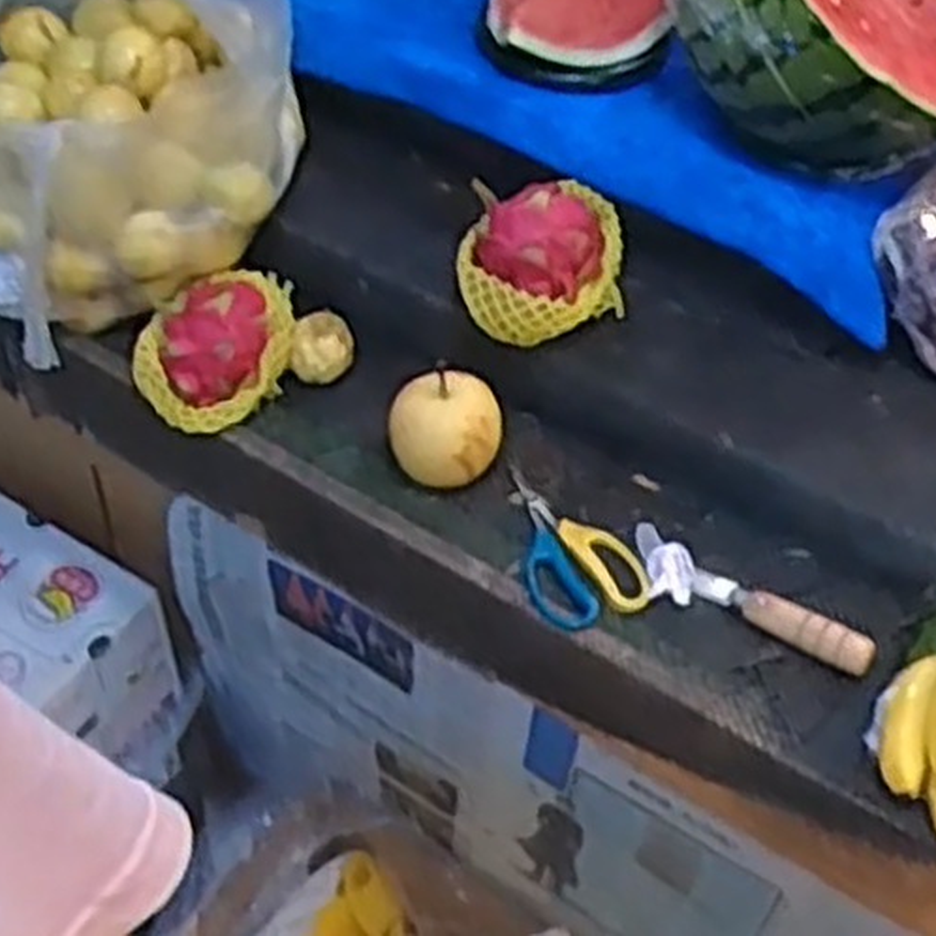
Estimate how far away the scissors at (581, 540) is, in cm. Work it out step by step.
Edges: (514, 470), (642, 610)
True size across the view ≈ 13.0 cm
Apparent size = √((642 - 514)² + (610 - 470)²) = 190 px
Focal length ≈ 1380 px
Depth = focal length · true size / apparent size = 1380 · 13.0 / 190 = 94.4 cm
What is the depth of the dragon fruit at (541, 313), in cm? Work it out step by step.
Edges: (455, 261), (622, 261)
True size across the view ≈ 11.9 cm
Apparent size = 622 - 455 = 167 px
Depth = focal length · true size / apparent size = 1380 · 11.9 / 167 = 98.3 cm
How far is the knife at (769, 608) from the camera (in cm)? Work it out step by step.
Edges: (636, 549), (868, 670)
True size across the view ≈ 17.2 cm
Apparent size = √((868 - 636)² + (670 - 549)²) = 262 px
Depth = focal length · true size / apparent size = 1380 · 17.2 / 262 = 90.6 cm
